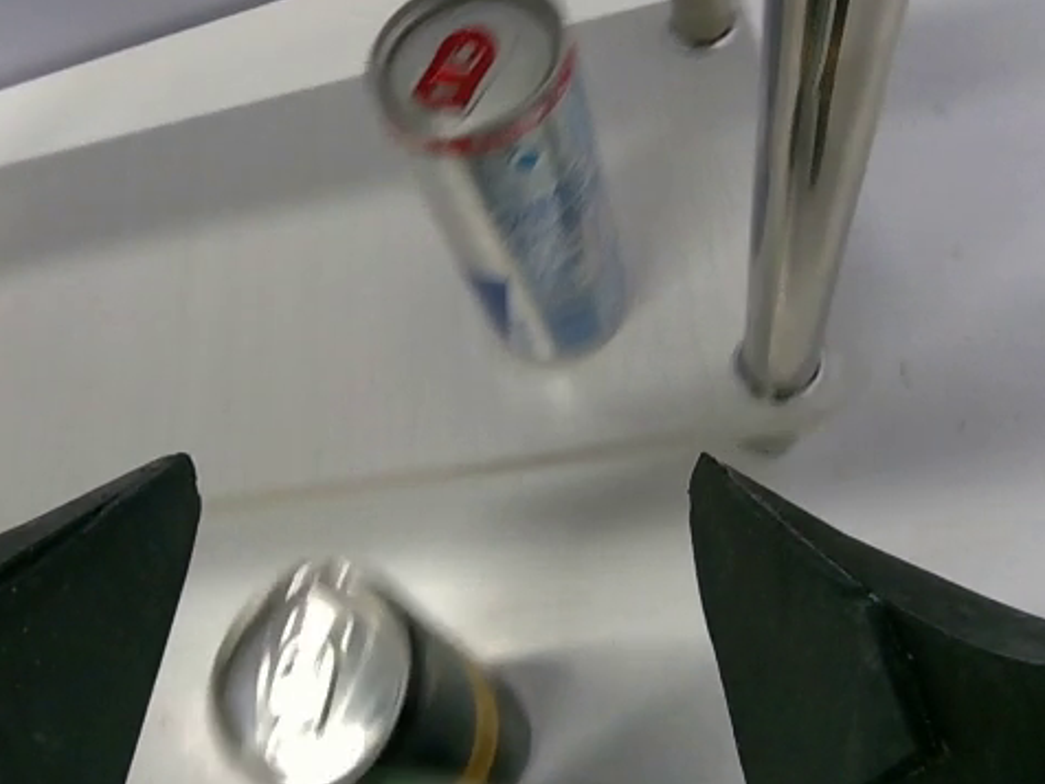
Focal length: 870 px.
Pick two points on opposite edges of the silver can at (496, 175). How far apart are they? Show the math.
Real size ≈ 4.8 cm
Endpoints: (432, 202), (594, 135)
Size in pixels = √((594 − 432)² + (202 − 135)²) = 175 px
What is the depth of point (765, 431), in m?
0.293
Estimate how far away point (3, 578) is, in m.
0.091
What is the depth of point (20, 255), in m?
0.415
